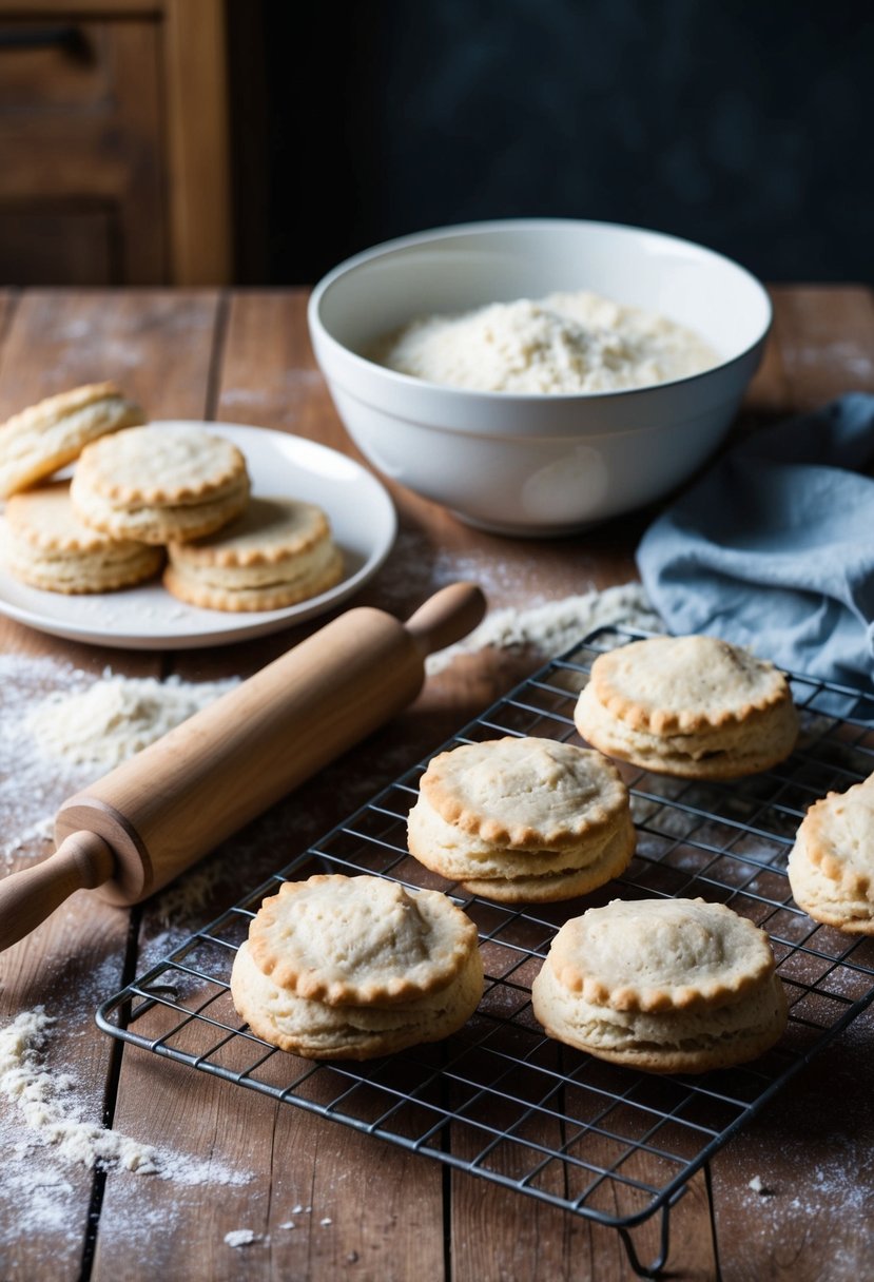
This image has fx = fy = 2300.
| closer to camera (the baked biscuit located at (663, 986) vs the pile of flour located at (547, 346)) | baked biscuit |
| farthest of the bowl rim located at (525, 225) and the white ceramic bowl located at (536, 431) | bowl rim |
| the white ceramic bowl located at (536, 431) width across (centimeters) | 22 |
